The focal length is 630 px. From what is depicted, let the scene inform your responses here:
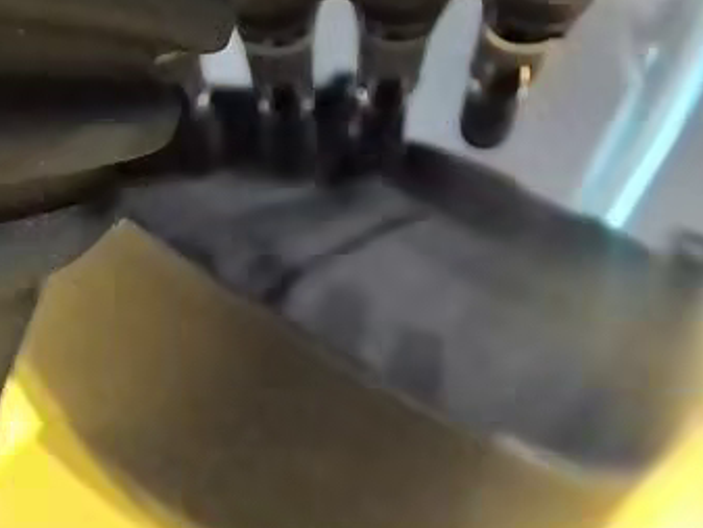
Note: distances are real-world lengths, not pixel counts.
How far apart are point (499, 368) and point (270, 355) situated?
0.046m

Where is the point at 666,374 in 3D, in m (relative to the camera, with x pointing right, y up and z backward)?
(0.073, -0.026, -0.156)

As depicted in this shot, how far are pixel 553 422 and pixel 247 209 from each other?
0.073 m

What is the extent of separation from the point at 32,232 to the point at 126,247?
5.5 centimetres

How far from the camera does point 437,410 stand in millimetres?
117

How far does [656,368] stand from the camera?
0.507ft

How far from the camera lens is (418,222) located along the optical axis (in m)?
0.139

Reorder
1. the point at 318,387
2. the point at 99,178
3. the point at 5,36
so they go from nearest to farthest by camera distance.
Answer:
the point at 5,36 < the point at 99,178 < the point at 318,387

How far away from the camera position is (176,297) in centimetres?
11.6

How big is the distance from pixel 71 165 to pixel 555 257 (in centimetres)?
11.8

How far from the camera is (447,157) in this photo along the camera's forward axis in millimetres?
147

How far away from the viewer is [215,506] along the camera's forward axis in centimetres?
11.5

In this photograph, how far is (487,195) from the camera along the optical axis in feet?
0.485

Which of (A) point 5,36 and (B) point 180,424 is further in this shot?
(B) point 180,424

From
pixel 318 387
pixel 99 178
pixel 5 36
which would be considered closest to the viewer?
pixel 5 36

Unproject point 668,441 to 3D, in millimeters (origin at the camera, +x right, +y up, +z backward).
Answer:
(70, -39, -149)

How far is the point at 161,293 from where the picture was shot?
11.7 cm

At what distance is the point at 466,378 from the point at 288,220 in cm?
4.6

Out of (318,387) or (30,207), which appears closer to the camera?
(30,207)

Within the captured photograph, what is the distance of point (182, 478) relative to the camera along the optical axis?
0.115 meters

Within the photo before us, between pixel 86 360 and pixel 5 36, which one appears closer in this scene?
pixel 5 36

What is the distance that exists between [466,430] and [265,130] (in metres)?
0.070

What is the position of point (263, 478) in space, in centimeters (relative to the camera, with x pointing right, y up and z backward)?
(-1.6, -3.9, -11.5)
